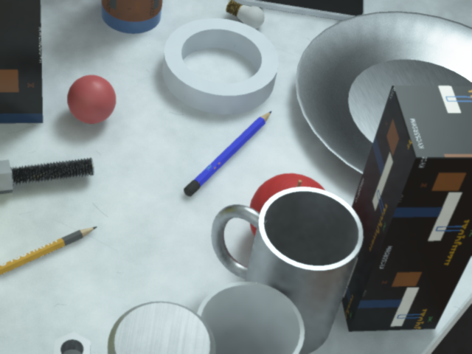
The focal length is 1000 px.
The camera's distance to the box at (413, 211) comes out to 26 inches.
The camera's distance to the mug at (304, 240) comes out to 30 inches.
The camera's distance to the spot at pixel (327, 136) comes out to 35 inches.
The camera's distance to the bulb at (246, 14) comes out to 39 inches.
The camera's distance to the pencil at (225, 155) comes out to 34 inches.
